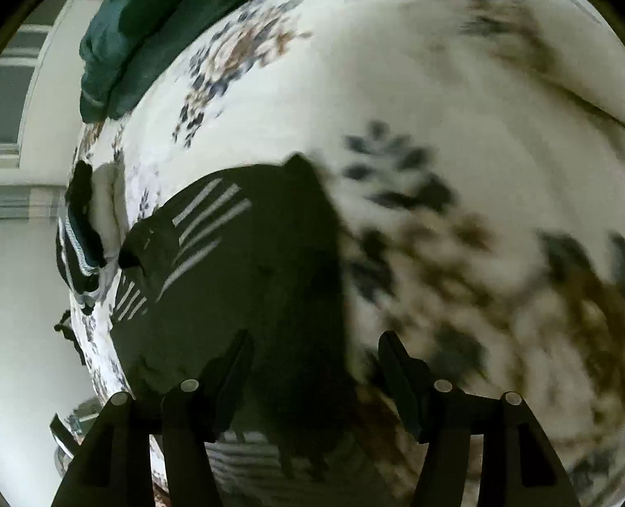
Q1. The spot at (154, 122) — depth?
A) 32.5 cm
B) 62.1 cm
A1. A) 32.5 cm

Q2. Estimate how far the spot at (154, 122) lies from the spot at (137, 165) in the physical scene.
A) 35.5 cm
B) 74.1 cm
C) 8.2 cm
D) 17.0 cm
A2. C) 8.2 cm

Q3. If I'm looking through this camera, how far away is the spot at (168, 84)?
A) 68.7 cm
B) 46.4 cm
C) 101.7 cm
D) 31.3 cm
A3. D) 31.3 cm

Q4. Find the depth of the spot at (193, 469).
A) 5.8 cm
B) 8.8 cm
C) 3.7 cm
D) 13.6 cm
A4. C) 3.7 cm

